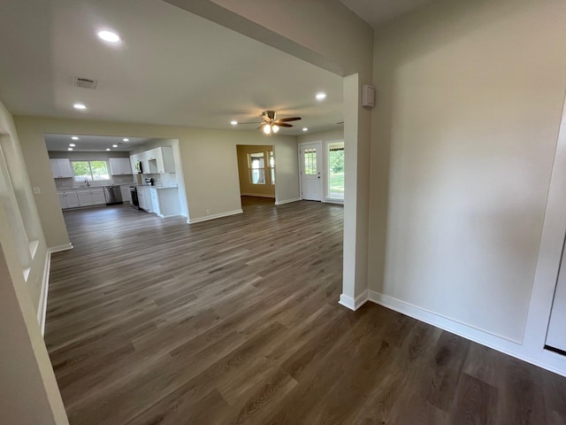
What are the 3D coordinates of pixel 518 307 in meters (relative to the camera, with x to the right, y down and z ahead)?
(1.65, 0.66, 1.62)

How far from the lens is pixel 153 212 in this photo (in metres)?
7.66

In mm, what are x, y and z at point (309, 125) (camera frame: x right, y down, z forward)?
(721, -2408, 6410)

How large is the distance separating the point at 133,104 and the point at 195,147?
2446mm

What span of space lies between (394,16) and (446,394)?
2.69m

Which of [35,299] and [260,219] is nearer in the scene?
[35,299]

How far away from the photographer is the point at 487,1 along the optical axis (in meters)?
1.47

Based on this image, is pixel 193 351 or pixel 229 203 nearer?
pixel 193 351

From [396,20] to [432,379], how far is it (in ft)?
8.69

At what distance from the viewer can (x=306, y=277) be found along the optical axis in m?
2.93

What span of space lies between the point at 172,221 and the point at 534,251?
6.74 m

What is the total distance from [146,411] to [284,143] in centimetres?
775

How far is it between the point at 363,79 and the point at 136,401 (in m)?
2.83

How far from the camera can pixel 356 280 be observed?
226 centimetres

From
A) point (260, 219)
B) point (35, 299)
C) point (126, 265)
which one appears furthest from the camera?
point (260, 219)

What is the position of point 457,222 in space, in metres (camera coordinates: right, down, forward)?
(1.35, 0.08, 1.79)

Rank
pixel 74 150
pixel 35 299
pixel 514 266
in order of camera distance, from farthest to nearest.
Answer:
pixel 74 150 > pixel 35 299 > pixel 514 266

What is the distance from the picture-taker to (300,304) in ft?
7.85

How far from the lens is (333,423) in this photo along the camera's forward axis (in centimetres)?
129

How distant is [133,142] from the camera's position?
802 cm

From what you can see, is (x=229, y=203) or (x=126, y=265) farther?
(x=229, y=203)

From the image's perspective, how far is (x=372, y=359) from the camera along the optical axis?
1705 mm

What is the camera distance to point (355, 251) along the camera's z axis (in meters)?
2.20
